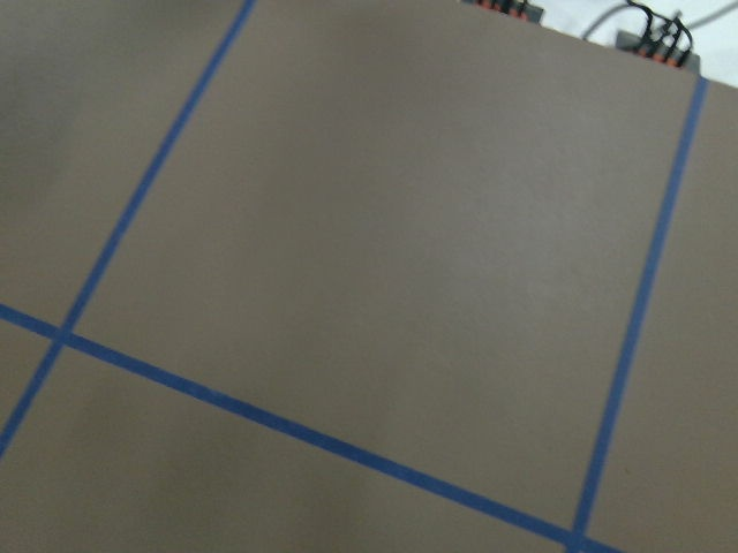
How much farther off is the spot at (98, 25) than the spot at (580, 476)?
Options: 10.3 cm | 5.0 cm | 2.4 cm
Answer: 10.3 cm
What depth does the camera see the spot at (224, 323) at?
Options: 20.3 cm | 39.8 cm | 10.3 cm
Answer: 39.8 cm
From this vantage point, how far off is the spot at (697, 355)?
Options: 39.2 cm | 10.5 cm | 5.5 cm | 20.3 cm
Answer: 39.2 cm
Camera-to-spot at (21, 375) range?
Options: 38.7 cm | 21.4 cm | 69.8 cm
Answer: 38.7 cm
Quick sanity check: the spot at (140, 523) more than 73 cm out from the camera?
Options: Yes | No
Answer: No
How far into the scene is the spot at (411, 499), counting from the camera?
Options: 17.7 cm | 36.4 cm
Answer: 36.4 cm
